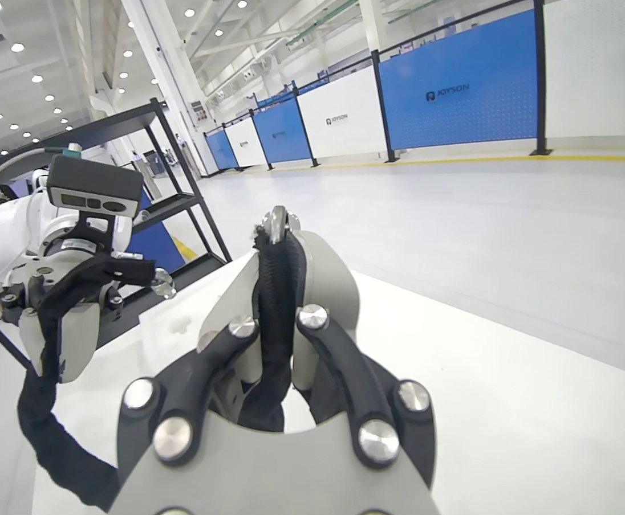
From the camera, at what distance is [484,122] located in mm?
2455

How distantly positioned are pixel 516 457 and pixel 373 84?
344.6cm

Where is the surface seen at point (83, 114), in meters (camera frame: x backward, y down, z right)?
(-4.964, -2.956, -4.736)

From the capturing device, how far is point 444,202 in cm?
205.3

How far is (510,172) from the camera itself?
7.043ft

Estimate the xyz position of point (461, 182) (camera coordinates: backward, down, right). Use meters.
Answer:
(-2.245, -0.596, 1.169)

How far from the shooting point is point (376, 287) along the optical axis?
490 millimetres

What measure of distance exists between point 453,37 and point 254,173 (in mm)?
3828

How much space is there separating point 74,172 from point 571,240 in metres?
1.844

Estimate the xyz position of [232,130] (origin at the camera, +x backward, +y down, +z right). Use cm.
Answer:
(-474.5, -230.1, -147.4)

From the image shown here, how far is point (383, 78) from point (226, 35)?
4.228 metres

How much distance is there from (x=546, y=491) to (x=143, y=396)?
0.321m

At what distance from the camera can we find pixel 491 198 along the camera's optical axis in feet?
6.273

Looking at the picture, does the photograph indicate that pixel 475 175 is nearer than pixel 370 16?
Yes

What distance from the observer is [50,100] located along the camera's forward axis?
14.665 feet

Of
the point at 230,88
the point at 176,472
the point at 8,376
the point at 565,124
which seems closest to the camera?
the point at 176,472

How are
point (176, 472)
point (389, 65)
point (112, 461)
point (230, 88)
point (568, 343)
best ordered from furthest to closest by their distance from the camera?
point (230, 88), point (389, 65), point (568, 343), point (112, 461), point (176, 472)

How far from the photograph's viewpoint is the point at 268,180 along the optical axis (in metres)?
4.381

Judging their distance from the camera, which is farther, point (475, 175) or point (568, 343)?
point (475, 175)

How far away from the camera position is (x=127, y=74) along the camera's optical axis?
4.908 meters

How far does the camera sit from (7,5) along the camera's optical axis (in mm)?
2830

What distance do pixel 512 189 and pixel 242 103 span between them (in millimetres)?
5052

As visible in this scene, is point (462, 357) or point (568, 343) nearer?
point (462, 357)
